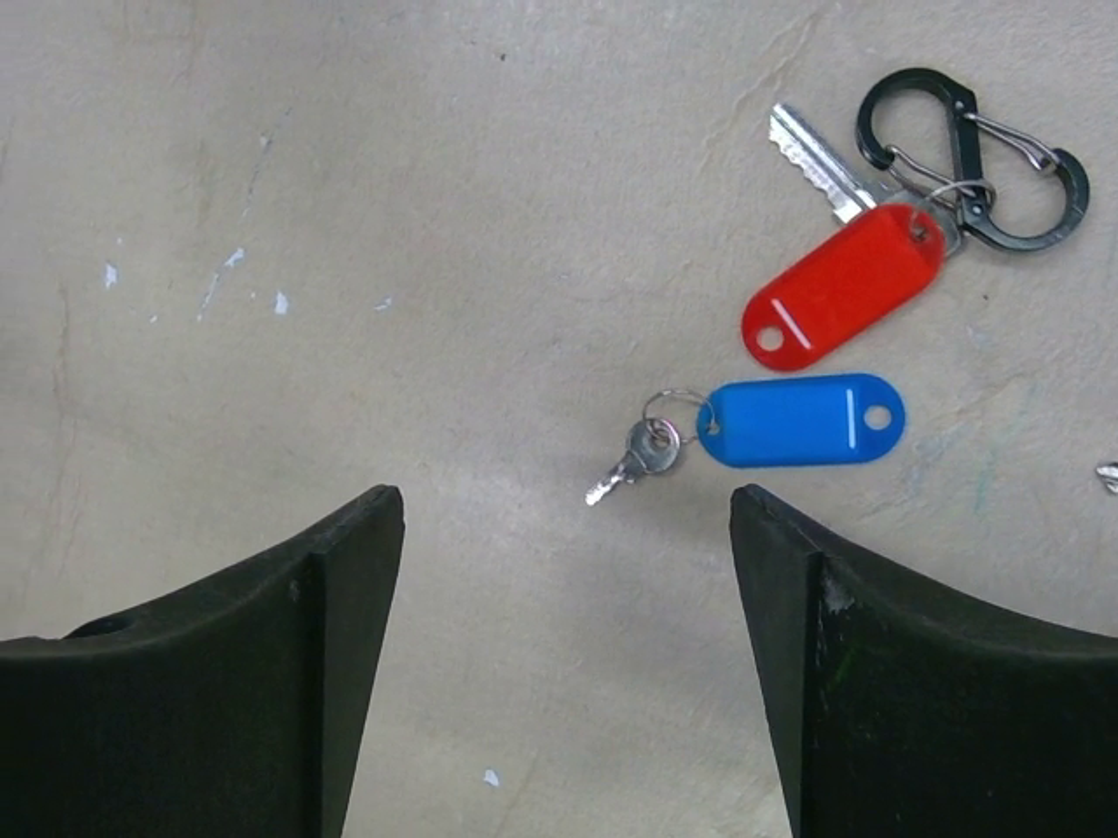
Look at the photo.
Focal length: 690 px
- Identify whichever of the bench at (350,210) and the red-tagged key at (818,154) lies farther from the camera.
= bench
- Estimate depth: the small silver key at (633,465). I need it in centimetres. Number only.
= 18.5
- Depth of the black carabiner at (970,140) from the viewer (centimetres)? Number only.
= 14.4
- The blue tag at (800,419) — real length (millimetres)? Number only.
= 50
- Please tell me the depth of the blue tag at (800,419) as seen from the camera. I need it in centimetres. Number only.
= 16.8
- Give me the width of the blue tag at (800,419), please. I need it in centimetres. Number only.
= 2.2
